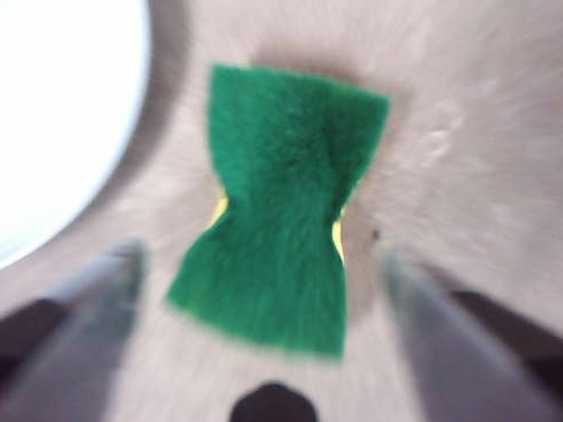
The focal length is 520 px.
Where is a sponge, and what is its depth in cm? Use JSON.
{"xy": [295, 136], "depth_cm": 18.2}
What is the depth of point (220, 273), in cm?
18.8
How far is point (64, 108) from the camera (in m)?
0.23
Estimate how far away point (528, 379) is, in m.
0.07
